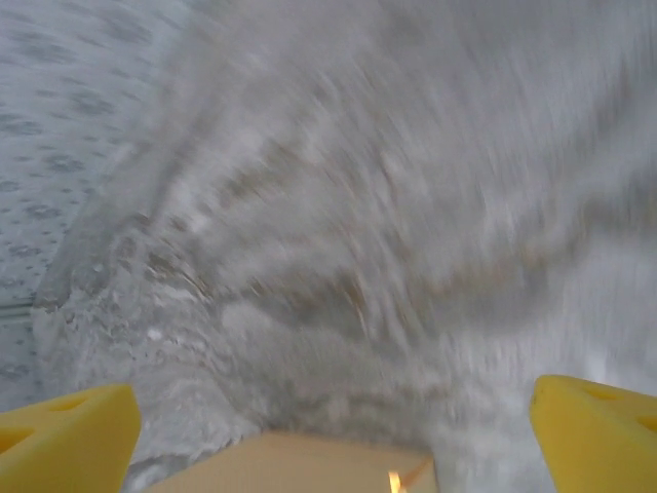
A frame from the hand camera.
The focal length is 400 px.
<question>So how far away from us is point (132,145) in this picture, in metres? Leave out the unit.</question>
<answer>0.502</answer>
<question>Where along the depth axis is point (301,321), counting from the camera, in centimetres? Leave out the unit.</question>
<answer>31.8</answer>
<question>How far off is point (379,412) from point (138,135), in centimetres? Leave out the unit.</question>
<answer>43.2</answer>
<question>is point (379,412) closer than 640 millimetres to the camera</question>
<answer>Yes</answer>
